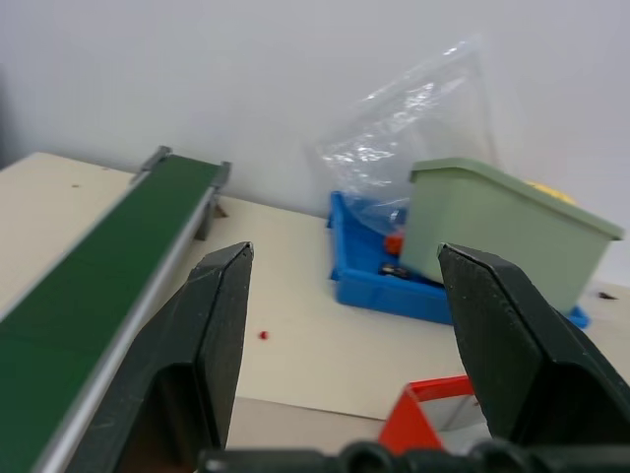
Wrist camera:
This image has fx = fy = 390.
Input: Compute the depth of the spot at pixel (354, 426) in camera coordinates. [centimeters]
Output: Depth: 35.7 centimeters.
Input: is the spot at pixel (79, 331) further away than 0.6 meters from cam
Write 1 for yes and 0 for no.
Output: 0
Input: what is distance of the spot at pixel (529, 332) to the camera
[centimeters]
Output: Roughly 6.4 centimeters from the viewpoint.
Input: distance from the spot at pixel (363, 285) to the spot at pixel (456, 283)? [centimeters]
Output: Roughly 39.8 centimeters in a straight line.
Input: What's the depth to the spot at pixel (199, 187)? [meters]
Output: It's about 0.539 meters away.
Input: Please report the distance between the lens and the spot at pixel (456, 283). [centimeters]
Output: Roughly 9.3 centimeters.
